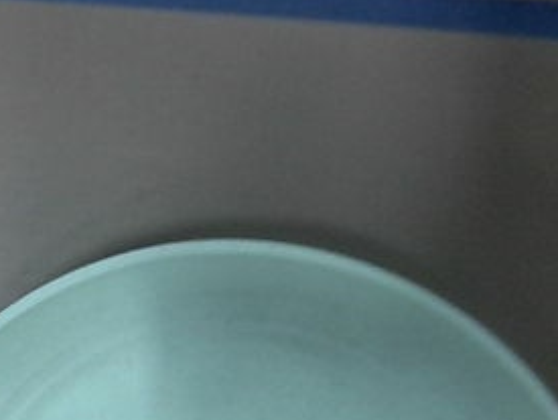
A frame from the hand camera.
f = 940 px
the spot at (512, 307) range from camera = 26.0 centimetres
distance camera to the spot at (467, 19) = 26.1 centimetres
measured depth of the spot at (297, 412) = 25.5 centimetres
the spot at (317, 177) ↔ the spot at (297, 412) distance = 6.4 centimetres
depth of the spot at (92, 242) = 25.8 centimetres
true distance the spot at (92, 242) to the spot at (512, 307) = 11.6 centimetres
